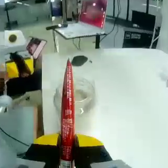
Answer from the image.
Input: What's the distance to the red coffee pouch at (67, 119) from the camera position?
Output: Depth: 0.103m.
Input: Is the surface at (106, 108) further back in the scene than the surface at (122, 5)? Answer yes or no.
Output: no
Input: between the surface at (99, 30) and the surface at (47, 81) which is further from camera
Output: The surface at (99, 30) is the farther one.
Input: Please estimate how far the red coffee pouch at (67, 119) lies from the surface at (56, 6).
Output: About 5.899m, straight-line.
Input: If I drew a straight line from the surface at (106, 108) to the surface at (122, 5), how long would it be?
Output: The distance is about 4.751m.
